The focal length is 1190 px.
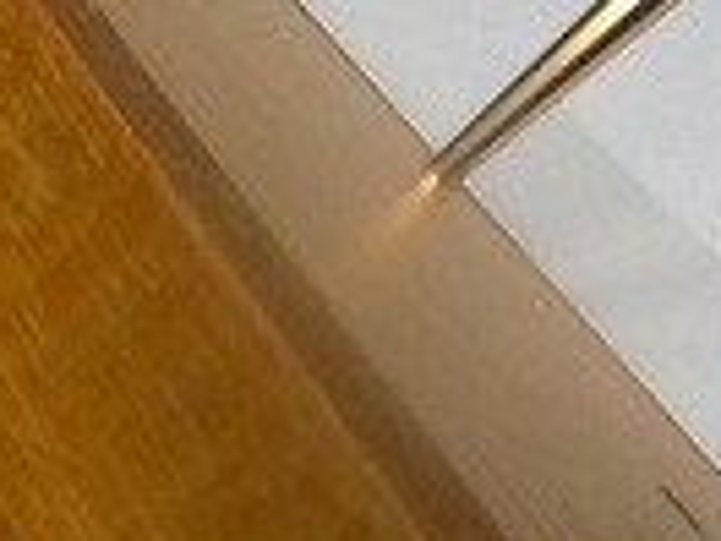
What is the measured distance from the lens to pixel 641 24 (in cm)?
16.2

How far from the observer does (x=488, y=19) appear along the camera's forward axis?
233 millimetres

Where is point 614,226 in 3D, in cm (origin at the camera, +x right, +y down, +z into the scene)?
(4.2, -0.7, 19.7)

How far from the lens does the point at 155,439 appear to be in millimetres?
55

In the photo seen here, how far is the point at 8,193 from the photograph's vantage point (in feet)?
0.20

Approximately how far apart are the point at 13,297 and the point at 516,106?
0.12 meters

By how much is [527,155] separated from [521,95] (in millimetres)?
37

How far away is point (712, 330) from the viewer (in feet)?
0.60

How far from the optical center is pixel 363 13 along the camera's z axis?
0.749ft

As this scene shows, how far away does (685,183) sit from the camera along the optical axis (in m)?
0.21

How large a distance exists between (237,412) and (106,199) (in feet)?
0.04

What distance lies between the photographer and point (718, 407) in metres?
0.17

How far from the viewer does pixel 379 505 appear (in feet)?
0.16

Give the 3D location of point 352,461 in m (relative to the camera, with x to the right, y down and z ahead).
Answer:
(0.000, 0.008, 0.050)

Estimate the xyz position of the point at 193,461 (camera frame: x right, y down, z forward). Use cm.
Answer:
(-0.7, 0.9, 5.4)

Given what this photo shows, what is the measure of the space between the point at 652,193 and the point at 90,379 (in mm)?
161

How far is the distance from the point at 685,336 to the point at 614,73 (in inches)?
2.53
